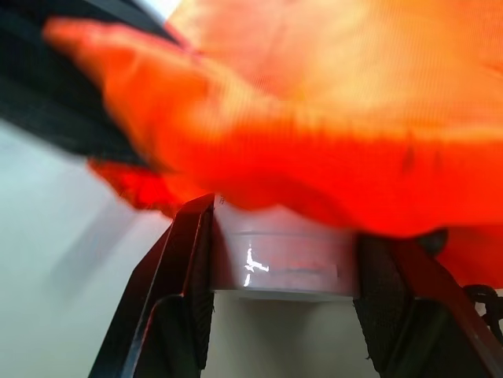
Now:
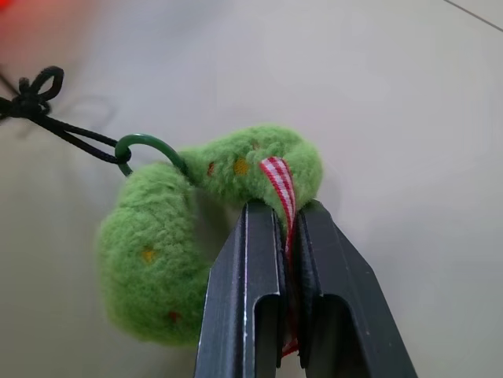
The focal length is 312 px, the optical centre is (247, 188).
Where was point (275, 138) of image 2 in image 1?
out of view
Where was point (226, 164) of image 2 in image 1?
out of view
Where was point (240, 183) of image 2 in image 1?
out of view
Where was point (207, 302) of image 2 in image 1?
on the gripper
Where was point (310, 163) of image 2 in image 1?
out of view
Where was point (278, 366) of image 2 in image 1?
on the gripper
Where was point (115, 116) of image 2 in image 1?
out of view
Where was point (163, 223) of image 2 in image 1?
out of view
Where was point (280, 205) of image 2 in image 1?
moved
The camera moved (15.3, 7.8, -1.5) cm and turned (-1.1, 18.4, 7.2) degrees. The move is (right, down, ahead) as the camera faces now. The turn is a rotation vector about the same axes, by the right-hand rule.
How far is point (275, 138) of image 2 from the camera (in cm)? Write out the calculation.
Same point in image 1: out of view, so can't triangulate
Estimated depth ≈ 9.3 cm
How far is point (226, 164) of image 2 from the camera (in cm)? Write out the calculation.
Same point in image 1: out of view, so can't triangulate
Estimated depth ≈ 9.3 cm
